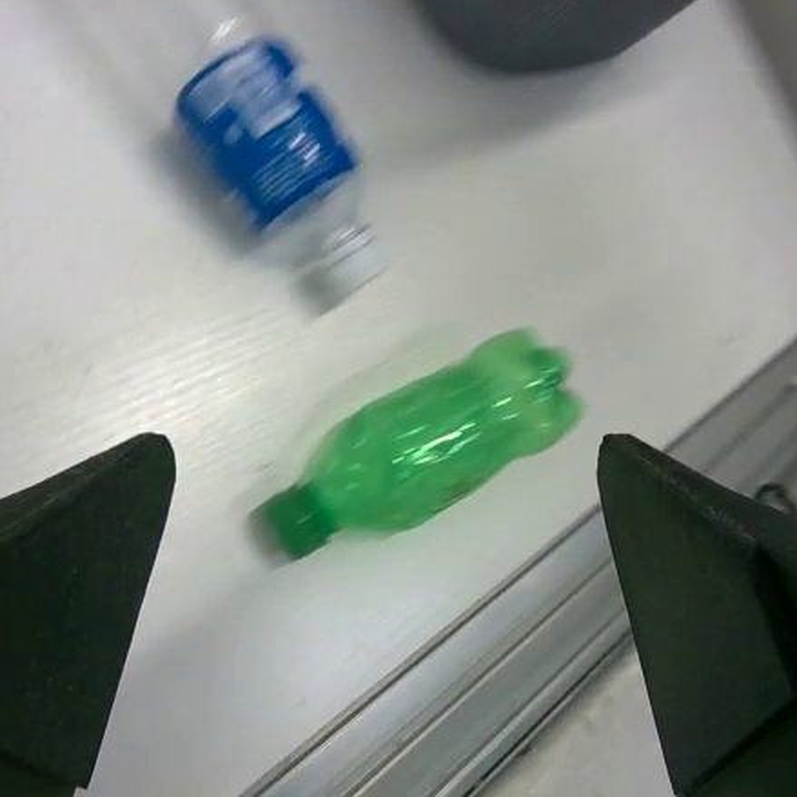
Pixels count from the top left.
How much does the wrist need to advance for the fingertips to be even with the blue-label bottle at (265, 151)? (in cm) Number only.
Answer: 18.9
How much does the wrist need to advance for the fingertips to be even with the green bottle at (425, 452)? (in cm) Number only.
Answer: 9.6
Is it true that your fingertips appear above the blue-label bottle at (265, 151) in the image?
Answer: no
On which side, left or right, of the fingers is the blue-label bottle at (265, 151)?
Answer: left
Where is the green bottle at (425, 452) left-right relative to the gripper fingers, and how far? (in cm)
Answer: 1.2 to the right
